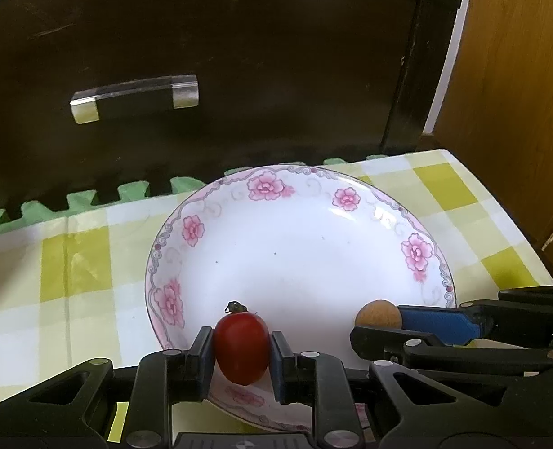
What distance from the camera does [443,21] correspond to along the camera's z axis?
9.46 inches

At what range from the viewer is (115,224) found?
234 mm

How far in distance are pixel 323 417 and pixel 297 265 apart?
0.156 metres

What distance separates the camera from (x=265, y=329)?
145 millimetres

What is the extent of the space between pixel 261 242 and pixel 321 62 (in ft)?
0.507

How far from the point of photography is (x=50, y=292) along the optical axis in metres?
0.187

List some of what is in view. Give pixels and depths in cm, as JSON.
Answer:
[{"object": "tan fruit", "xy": [377, 315], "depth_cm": 17.3}, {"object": "small red tomato", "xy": [240, 348], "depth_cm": 13.6}]

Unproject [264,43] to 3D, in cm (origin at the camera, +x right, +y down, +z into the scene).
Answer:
(-0.6, -13.6, 22.7)

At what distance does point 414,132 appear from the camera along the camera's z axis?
32.6 centimetres

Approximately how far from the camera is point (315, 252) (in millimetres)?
230

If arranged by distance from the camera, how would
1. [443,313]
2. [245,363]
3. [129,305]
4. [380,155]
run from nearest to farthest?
[245,363] → [443,313] → [129,305] → [380,155]

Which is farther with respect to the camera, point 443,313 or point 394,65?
point 394,65

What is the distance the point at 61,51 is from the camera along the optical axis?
17.6cm

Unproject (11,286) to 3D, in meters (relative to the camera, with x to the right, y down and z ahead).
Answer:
(-0.188, 0.039, 0.183)

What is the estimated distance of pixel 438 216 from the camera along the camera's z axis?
282 mm

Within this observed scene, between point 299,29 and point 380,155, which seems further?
point 380,155

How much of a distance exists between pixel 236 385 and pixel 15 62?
0.848 feet

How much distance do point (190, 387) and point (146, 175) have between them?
214 mm
